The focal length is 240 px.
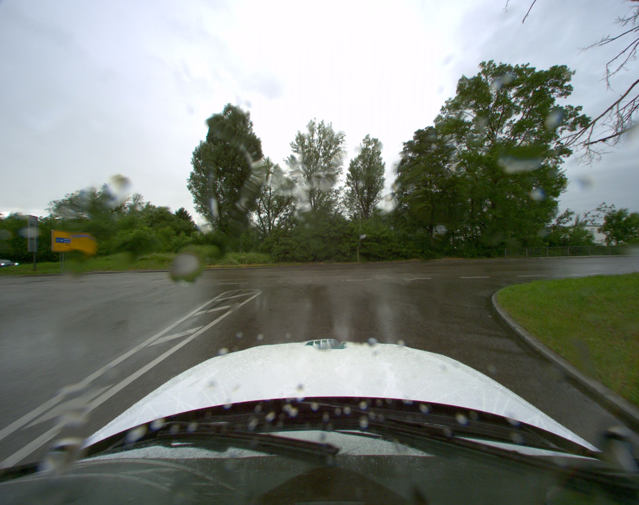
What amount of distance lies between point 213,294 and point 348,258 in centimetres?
1723

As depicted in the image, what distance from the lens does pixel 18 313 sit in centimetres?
648

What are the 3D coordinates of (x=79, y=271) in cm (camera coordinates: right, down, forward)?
(-2296, 185, 2244)

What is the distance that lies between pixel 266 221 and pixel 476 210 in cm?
3048

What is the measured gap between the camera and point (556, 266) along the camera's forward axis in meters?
15.4

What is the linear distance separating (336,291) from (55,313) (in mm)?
7980

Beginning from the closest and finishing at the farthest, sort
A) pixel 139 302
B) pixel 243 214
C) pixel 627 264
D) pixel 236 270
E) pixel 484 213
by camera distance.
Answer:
pixel 627 264, pixel 139 302, pixel 236 270, pixel 484 213, pixel 243 214

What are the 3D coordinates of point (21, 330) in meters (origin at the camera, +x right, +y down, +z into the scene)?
(-6.30, 1.62, 4.97)

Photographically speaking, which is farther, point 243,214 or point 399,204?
point 243,214

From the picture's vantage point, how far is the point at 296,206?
5368cm

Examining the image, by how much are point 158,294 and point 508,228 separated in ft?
111

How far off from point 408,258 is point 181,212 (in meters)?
72.2

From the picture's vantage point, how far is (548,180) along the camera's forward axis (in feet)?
82.5

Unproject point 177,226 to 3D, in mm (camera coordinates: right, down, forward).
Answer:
(-31905, -5366, 52243)

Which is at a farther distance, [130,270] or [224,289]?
[130,270]

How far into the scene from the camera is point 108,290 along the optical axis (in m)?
10.6

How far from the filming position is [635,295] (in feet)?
19.6

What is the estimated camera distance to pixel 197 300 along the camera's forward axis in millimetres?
7679

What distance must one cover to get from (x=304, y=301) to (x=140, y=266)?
23684 mm

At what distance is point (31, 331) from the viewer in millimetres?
4901

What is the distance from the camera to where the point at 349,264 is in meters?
22.2

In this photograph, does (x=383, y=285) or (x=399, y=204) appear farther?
(x=399, y=204)

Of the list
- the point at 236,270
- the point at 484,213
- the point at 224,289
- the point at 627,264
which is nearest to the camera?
the point at 627,264
